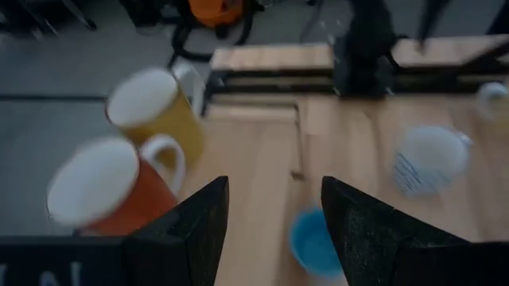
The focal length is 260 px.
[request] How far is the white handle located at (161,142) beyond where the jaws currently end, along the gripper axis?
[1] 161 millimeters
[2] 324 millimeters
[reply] [1] 161 millimeters
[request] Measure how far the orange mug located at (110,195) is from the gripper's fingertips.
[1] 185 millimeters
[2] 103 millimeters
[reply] [1] 185 millimeters
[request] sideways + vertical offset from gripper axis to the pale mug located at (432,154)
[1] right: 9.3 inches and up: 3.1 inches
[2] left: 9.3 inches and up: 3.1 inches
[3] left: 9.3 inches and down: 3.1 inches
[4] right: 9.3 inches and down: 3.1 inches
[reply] [4] right: 9.3 inches and down: 3.1 inches
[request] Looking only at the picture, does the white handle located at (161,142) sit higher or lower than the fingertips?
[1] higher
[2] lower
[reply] [1] higher
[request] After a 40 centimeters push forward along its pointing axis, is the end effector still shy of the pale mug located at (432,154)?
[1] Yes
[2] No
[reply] [2] No
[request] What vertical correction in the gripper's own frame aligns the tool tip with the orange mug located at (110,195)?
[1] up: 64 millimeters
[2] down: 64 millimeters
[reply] [2] down: 64 millimeters
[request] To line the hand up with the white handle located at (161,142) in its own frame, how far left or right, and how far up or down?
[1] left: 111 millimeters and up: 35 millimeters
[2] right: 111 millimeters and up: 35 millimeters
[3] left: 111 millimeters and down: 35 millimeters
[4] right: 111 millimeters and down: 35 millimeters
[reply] [3] left: 111 millimeters and down: 35 millimeters
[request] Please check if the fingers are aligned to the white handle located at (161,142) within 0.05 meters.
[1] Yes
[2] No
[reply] [2] No
